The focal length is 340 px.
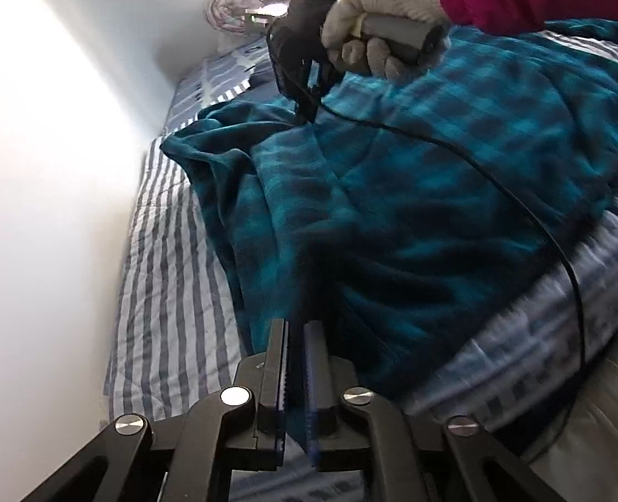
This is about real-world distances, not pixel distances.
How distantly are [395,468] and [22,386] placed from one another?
30.4cm

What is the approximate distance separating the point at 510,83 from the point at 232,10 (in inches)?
44.31

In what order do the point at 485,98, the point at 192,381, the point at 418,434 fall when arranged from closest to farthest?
the point at 418,434, the point at 192,381, the point at 485,98

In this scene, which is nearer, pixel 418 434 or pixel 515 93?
pixel 418 434

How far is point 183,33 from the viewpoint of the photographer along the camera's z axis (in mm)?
1280

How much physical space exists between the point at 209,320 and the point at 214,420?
0.706ft

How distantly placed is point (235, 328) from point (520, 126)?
12.20 inches

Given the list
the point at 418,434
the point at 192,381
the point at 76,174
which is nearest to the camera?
the point at 418,434

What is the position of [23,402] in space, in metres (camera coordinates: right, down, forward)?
(-0.238, 0.130, 0.184)

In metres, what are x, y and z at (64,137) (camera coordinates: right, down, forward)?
(-0.381, -0.178, 0.402)

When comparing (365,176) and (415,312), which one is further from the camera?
(365,176)

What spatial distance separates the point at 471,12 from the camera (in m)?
0.180

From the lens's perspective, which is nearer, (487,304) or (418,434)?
(418,434)

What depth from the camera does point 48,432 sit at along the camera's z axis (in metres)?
0.191

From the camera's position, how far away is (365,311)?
21.7 cm

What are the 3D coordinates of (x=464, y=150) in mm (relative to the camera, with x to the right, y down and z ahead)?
(139, -88, 267)

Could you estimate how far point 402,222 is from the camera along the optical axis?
252mm

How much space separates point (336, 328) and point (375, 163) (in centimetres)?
16.8

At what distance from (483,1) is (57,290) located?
1.550ft

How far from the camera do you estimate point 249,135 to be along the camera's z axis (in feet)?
1.336

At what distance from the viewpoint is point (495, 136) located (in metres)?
0.259

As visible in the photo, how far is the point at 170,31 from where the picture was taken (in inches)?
49.19

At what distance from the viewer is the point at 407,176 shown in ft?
0.919
